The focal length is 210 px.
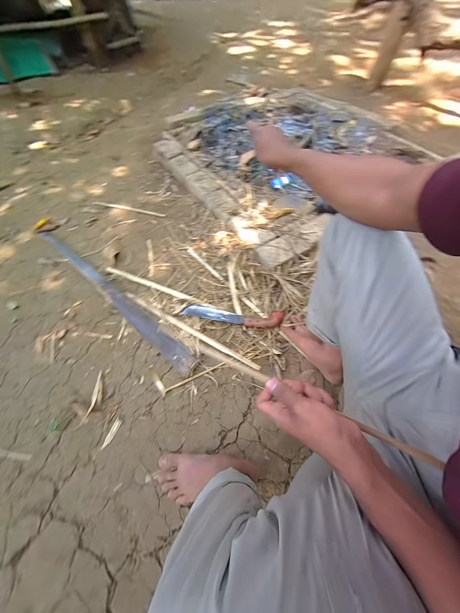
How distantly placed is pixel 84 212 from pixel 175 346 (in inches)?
40.57

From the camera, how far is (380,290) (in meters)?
0.38

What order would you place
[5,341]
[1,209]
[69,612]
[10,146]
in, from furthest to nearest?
[10,146] > [1,209] > [5,341] > [69,612]

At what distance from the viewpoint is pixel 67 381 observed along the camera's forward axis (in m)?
0.67

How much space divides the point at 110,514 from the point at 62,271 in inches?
36.07

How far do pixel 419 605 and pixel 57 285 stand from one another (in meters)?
1.20

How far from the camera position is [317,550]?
18.5cm

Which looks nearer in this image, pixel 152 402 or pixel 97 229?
pixel 152 402

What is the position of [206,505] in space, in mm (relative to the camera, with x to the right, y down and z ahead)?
(-31, 269, 281)

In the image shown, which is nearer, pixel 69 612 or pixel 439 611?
pixel 439 611

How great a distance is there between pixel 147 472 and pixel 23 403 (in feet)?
1.52

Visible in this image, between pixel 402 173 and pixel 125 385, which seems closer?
pixel 402 173

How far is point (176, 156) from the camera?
123.3 cm

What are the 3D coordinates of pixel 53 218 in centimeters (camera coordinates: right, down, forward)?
(-96.1, -47.6, 113.1)

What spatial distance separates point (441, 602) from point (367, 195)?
0.47 m

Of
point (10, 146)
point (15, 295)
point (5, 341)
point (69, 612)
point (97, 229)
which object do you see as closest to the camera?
point (69, 612)

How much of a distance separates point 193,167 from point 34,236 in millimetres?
904

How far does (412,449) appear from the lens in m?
0.25

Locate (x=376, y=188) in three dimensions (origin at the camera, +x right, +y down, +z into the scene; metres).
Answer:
(0.226, -0.182, 0.320)

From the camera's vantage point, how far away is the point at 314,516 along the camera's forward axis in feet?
0.70

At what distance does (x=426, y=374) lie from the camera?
14.14 inches

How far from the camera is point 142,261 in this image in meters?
0.94

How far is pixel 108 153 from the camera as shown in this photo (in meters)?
1.58
